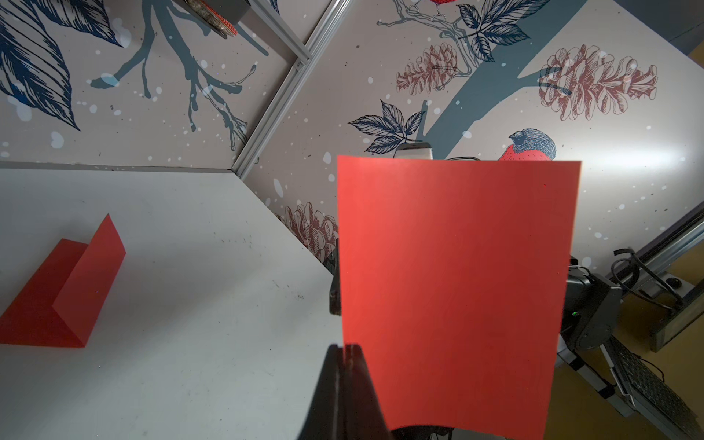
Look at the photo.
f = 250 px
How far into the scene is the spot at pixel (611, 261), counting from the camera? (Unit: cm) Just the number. 63.6
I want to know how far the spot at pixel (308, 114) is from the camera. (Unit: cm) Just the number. 80.5
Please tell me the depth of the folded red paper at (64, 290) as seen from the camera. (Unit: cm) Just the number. 26.5
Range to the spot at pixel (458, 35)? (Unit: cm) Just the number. 66.2
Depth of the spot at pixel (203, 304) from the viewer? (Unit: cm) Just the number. 41.3
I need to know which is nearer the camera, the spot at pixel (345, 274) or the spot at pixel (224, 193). spot at pixel (345, 274)
